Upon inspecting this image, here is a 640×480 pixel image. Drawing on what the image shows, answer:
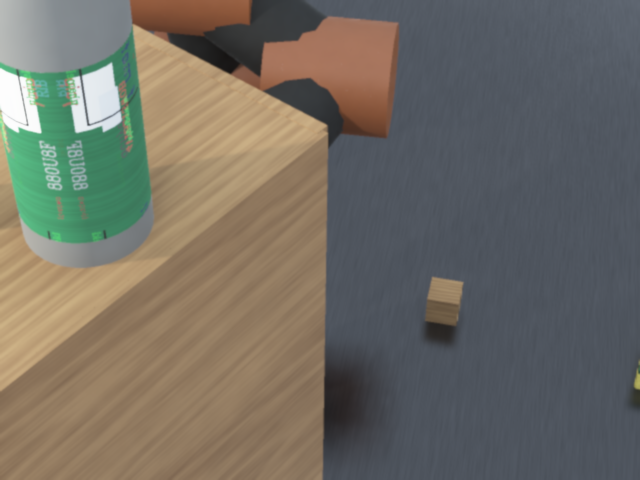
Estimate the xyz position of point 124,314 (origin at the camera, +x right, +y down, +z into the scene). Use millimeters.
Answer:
(-84, 32, 557)

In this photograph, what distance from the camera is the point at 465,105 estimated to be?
4.848 ft

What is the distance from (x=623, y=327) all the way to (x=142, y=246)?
0.766 meters

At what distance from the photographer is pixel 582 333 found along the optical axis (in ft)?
4.041

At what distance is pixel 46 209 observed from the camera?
539 mm

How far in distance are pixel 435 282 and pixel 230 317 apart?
2.041 feet

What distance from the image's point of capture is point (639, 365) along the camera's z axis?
1171mm

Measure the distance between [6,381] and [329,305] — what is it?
752 millimetres

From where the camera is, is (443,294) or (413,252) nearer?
(443,294)

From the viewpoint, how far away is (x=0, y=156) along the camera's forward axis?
2.010 feet

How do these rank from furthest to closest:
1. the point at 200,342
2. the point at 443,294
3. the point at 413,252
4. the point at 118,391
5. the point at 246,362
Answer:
the point at 413,252 > the point at 443,294 > the point at 246,362 > the point at 200,342 > the point at 118,391

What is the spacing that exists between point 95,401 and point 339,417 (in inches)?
23.82

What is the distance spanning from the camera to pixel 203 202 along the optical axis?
591mm

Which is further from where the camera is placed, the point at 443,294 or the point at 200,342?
the point at 443,294

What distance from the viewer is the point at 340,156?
1.413m

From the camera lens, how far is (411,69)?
1.525 m

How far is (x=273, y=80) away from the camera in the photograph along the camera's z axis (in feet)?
3.600

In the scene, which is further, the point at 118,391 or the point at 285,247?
the point at 285,247

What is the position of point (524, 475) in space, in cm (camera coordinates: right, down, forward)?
(17.6, 20.3, 111.5)

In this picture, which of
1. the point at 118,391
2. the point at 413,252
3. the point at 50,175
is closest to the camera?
the point at 50,175

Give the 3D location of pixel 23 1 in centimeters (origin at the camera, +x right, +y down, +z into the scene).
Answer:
(-10.8, -8.7, 47.1)

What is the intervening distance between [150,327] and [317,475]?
0.273 metres

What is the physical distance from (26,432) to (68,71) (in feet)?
0.508
